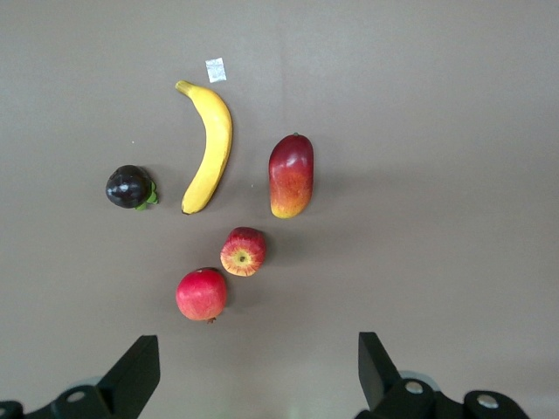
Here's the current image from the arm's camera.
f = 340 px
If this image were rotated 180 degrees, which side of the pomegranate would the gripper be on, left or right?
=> left
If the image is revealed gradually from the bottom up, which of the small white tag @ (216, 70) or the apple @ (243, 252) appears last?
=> the small white tag
